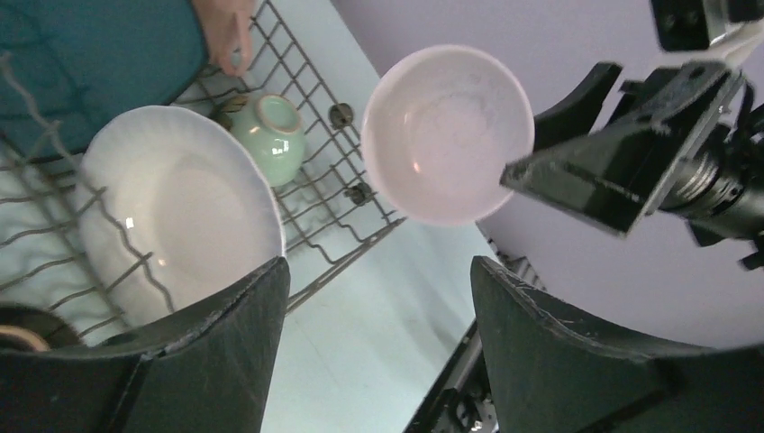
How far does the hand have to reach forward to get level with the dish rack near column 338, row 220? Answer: 23.8 cm
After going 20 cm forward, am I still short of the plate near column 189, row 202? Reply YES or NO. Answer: NO
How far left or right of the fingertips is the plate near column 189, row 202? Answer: Left 14.3 cm
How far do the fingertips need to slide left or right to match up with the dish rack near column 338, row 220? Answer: Left 5.7 cm
